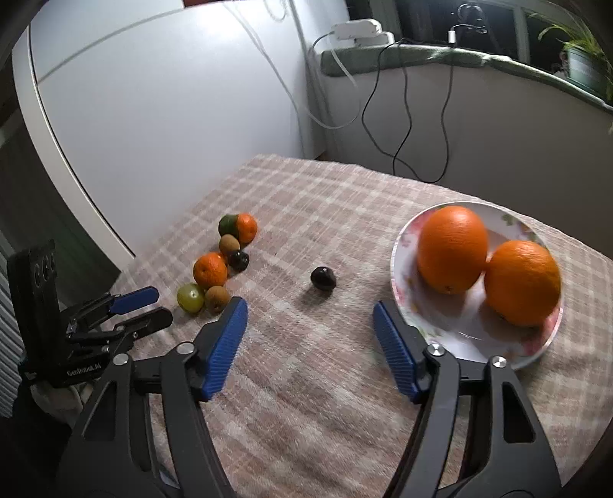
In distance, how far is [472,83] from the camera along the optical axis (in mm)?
320

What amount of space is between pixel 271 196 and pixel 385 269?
215mm

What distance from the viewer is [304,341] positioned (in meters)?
0.189

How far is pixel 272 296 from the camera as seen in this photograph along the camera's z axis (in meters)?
0.232

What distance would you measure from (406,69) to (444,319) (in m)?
0.514

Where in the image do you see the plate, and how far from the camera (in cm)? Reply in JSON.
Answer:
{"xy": [406, 245], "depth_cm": 20.0}

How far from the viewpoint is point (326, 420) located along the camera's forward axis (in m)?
0.137

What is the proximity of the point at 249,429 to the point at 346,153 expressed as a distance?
0.705m

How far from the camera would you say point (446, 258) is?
5.98 inches

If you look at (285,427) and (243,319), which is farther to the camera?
(285,427)

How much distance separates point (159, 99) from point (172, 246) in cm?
27.1

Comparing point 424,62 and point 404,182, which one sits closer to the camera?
point 404,182

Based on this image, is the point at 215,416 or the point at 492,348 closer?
the point at 492,348

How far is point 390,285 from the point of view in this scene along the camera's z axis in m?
0.211

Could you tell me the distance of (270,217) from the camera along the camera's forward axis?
0.325 meters

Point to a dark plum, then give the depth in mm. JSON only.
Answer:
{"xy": [323, 279], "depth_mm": 212}

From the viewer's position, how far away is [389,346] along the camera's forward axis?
0.289ft

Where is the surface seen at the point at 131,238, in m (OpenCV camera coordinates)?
(-0.333, -0.006, 0.354)

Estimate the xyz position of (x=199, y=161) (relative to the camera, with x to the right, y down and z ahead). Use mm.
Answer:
(-220, -164, 423)
